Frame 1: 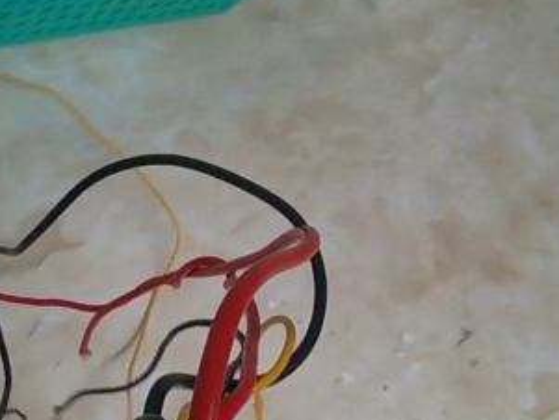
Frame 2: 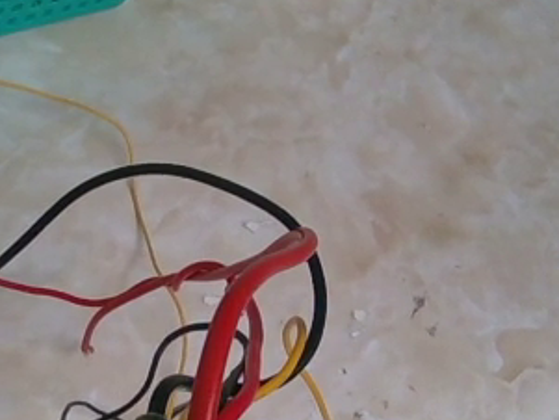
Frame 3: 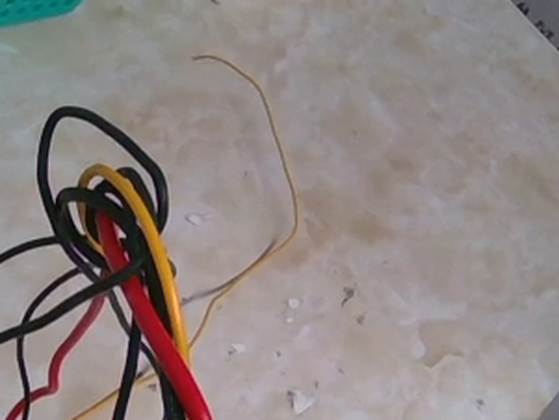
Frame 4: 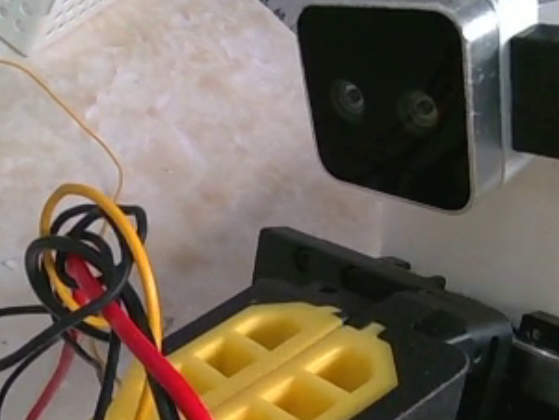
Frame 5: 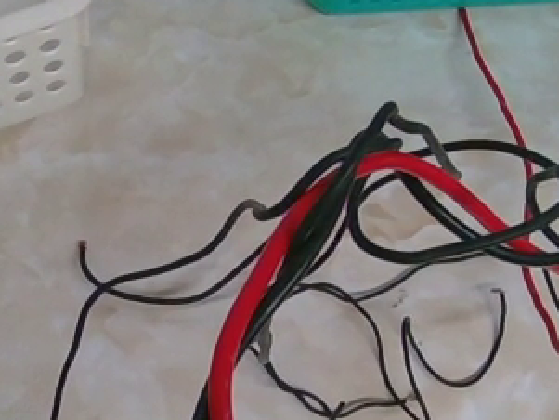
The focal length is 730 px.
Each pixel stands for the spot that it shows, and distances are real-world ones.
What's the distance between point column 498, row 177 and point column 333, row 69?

about 9.5 centimetres

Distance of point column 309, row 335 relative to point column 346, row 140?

about 9.9 centimetres

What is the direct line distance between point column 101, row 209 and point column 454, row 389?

about 17.0 centimetres

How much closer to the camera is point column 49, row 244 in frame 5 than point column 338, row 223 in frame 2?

10.4 centimetres

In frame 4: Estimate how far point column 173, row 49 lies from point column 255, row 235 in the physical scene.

about 19.0 centimetres

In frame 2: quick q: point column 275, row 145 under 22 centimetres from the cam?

no

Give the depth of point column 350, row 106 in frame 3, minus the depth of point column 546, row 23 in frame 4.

38.3 centimetres

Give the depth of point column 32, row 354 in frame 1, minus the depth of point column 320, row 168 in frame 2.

-10.2 centimetres

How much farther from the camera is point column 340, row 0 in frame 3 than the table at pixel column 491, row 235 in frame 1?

11.2 centimetres

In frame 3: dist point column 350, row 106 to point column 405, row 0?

about 15.4 centimetres

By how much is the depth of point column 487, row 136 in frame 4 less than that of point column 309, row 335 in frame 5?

17.1 centimetres

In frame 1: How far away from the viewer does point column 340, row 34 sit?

about 49.1 centimetres

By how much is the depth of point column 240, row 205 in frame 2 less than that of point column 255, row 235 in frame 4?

14.2 centimetres

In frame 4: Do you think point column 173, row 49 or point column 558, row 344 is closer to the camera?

point column 558, row 344

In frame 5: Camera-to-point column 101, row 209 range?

about 32.1 centimetres

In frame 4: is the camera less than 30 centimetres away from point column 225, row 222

no

